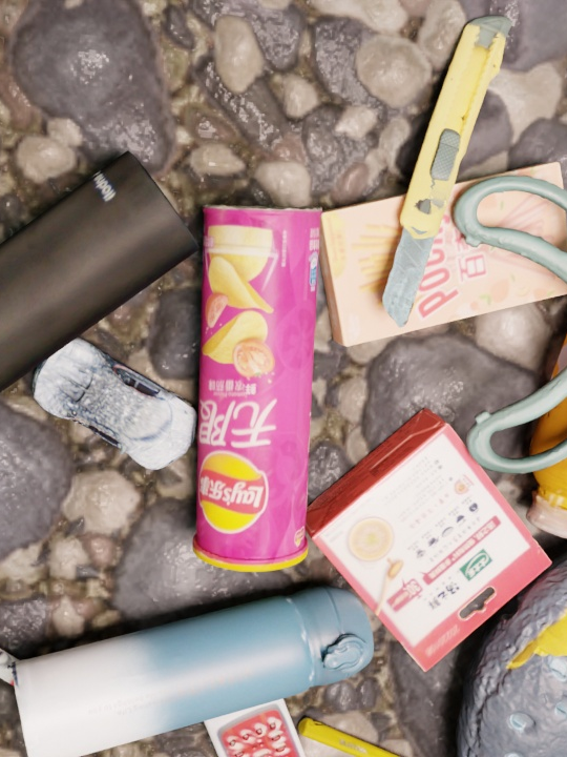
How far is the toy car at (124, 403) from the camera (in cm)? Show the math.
Edges: (42, 362), (187, 449)
Physical span across the view ≈ 10.2 cm
Span in pixels = sqrt((187 - 42)^2 + (449 - 362)^2) = 169 px
Focal length ≈ 960 px
Distance from the camera = focal length * physical span / span in pixels = 960 * 10.2 / 169 = 57.9 cm
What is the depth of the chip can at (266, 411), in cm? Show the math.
Edges: (263, 208), (247, 572)
Physical span across the view ≈ 21.6 cm
Span in pixels = sqrt((263 - 247)^2 + (572 - 208)^2) = 364 px
Distance from the camera = focal length * physical span / span in pixels = 960 * 21.6 / 364 = 57.0 cm
